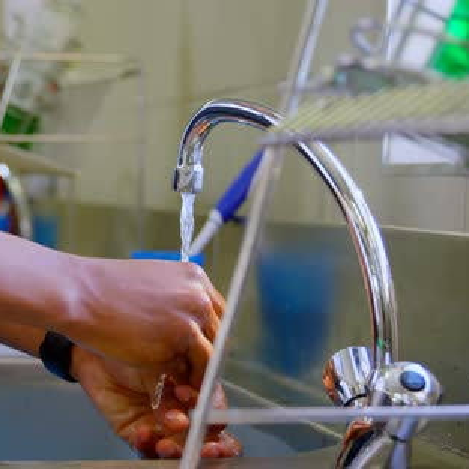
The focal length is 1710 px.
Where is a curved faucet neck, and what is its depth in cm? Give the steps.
Pixel: (335, 187)
Edge pixels: (206, 105), (396, 298)
Span in the image = sqrt((396 - 206)^2 + (298 - 105)^2) = 271 px
Physical span ≈ 23.0 cm
Distance = focal length * physical span / span in the image = 1710 * 23.0 / 271 = 145.1 cm
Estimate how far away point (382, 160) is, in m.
1.903
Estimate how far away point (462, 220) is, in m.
1.749
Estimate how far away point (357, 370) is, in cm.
143.0
